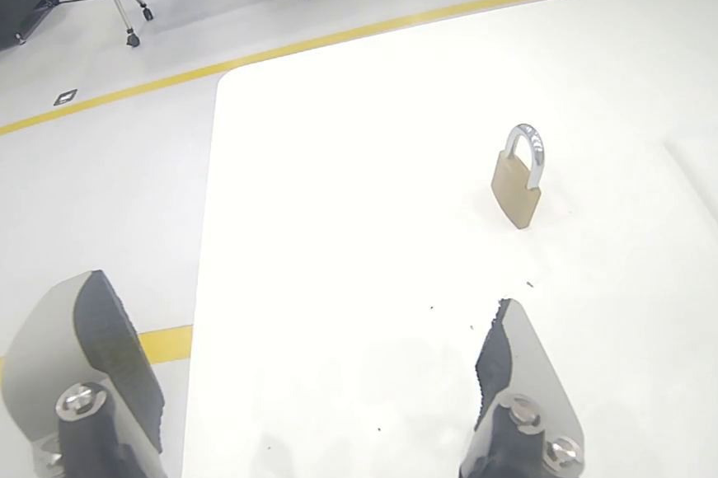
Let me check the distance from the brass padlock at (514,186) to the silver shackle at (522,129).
3.8 cm
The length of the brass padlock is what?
I'd say 6.5 cm.
